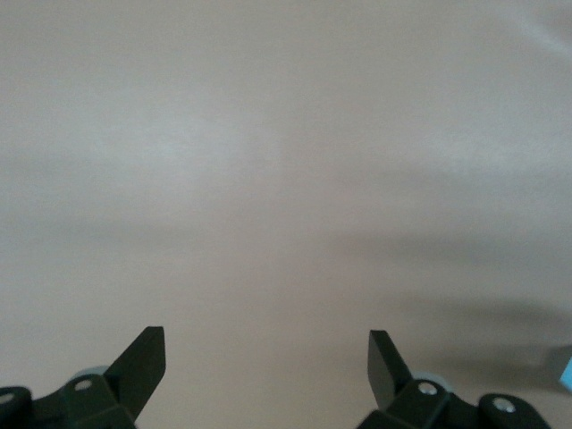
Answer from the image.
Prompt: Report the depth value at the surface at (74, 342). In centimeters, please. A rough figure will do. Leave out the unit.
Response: 52

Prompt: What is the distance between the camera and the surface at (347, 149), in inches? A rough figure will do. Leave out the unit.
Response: 18

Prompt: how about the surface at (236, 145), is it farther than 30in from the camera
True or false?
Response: False.

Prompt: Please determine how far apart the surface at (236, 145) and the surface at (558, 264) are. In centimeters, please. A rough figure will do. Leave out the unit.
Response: 46

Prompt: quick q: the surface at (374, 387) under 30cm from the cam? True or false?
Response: True.

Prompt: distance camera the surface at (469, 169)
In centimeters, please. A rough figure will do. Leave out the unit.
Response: 45

